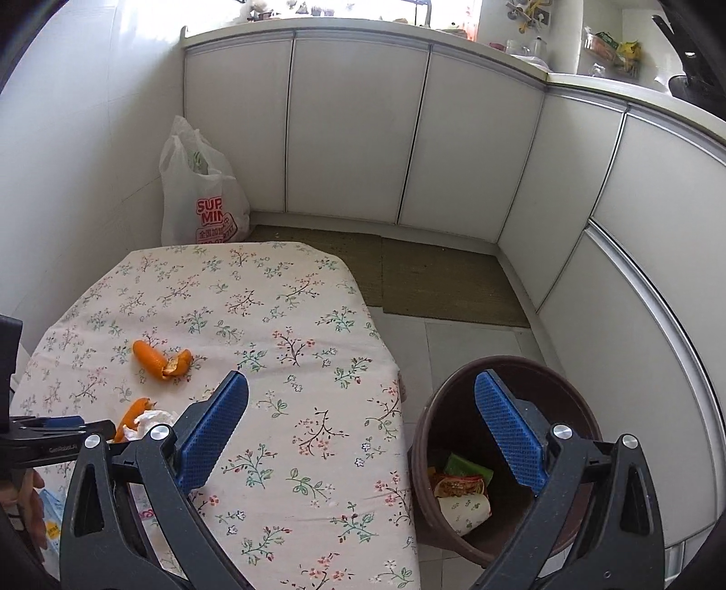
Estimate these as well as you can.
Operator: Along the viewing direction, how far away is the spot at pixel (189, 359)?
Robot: roughly 28 centimeters
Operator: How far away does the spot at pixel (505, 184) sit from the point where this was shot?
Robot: roughly 83 centimeters
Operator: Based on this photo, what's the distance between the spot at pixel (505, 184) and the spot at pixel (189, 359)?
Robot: roughly 101 centimeters
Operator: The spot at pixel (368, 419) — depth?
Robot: roughly 28 centimeters
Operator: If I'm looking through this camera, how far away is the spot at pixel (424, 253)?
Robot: roughly 102 centimeters
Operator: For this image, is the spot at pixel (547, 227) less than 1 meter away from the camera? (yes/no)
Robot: yes
